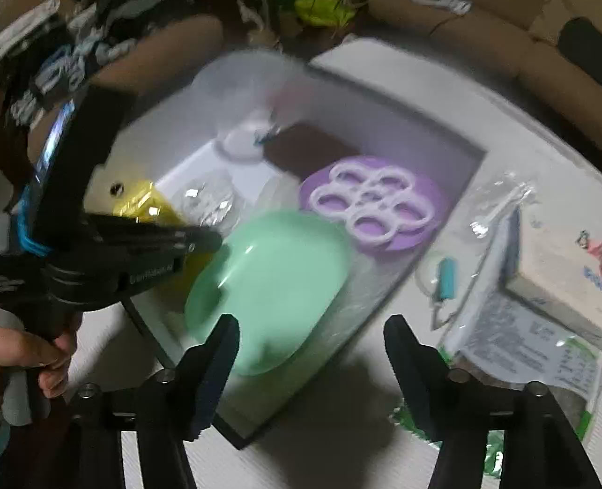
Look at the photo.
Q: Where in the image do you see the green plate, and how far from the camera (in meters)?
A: x=271, y=287, 0.235 m
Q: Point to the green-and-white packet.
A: x=529, y=348
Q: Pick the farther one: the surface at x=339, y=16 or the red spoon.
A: no red spoon in this image
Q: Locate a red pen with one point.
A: not in view
